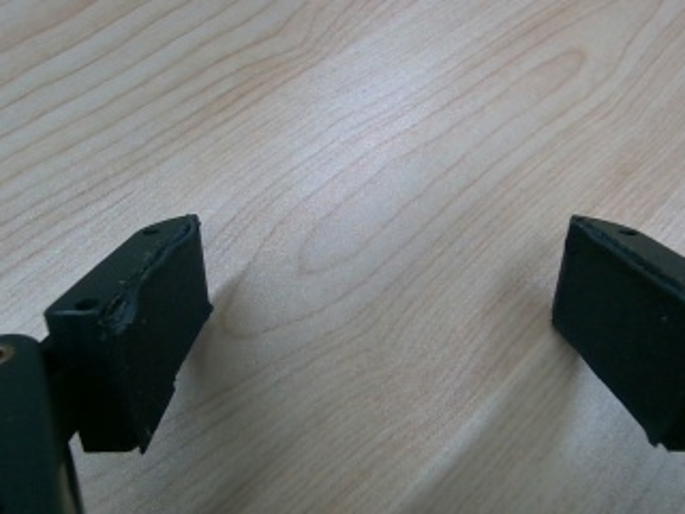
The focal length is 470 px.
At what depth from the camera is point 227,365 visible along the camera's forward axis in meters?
0.099

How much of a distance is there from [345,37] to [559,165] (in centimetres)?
7.1

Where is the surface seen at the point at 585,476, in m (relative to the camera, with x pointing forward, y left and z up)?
(0.087, -0.046, -0.042)

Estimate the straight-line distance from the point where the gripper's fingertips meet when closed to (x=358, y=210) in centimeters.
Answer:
1.5

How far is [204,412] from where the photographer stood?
95 millimetres

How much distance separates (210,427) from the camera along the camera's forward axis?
0.094 meters

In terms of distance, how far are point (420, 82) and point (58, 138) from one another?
0.098 metres

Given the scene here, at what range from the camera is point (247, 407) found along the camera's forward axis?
9.6cm

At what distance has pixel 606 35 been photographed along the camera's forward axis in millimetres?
135

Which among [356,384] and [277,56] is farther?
[277,56]

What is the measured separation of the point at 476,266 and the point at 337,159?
4.4 cm

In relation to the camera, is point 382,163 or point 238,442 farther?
point 382,163

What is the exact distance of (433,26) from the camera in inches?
5.42

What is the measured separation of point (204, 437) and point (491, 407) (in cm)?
5.8

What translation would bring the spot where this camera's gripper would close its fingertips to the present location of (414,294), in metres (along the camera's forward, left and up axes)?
(-0.007, -0.005, -0.006)

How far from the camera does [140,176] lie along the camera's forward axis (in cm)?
11.7

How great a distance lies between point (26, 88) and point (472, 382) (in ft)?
0.459

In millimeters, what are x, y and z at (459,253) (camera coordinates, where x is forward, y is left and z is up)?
(108, -27, 1)

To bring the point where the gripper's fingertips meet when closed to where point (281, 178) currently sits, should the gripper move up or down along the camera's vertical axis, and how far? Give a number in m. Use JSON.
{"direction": "up", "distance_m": 0.022}

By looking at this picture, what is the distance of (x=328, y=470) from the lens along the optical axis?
9.1cm

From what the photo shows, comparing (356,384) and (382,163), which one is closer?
(356,384)

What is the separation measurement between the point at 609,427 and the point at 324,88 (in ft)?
0.348

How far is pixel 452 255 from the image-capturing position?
4.23 inches

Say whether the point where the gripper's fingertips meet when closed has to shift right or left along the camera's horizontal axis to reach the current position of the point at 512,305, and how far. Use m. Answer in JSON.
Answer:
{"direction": "right", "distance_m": 0.026}

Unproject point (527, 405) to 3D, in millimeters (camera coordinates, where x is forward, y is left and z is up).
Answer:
(93, -37, -30)
